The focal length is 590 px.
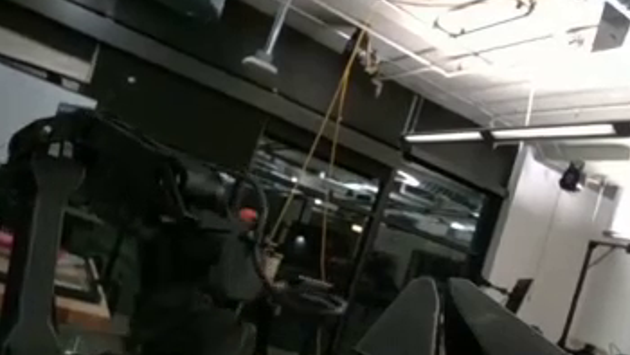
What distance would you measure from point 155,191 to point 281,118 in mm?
3963

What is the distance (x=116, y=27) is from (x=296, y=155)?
4.890ft

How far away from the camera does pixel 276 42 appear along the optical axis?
4.569 m

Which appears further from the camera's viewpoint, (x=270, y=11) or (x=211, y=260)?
(x=270, y=11)

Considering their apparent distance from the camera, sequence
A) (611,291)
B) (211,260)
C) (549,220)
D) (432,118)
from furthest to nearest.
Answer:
(432,118) → (549,220) → (611,291) → (211,260)

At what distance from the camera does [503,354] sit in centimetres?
7.2

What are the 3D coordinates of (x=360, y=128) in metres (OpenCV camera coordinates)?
(0.369, -0.377, 4.658)

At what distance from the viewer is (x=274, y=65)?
4.542 metres

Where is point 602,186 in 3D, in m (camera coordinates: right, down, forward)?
(2.205, 0.063, 4.296)

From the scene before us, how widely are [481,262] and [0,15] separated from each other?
3.814 meters

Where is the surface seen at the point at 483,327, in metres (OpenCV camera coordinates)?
(0.024, 0.021, 0.080)

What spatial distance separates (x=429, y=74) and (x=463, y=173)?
86.2 cm

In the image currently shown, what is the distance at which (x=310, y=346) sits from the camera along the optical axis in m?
4.506

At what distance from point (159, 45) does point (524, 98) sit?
2.604 m

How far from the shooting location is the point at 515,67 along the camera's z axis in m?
3.810

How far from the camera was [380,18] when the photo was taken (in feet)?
13.017

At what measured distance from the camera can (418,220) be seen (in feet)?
15.327

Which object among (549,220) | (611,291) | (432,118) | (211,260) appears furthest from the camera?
(432,118)

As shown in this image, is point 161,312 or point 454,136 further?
point 454,136

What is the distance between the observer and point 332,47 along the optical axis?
15.305 ft

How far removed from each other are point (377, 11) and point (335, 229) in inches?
64.07

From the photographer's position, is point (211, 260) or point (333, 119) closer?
point (211, 260)

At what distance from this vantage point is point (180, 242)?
570 millimetres
